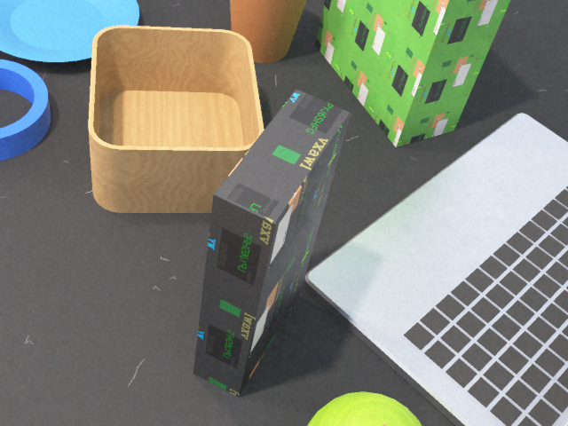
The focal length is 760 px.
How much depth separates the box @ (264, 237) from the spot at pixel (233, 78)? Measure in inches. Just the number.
11.6
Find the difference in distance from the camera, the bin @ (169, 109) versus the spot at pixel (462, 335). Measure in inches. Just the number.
4.7
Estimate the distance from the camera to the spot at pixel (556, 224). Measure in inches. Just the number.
24.9
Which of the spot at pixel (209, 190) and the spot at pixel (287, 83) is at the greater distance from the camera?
spot at pixel (287, 83)
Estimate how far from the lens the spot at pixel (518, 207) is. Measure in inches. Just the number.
25.1
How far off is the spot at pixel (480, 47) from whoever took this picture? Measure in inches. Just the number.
24.7
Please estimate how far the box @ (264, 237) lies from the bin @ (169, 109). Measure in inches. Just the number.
12.6
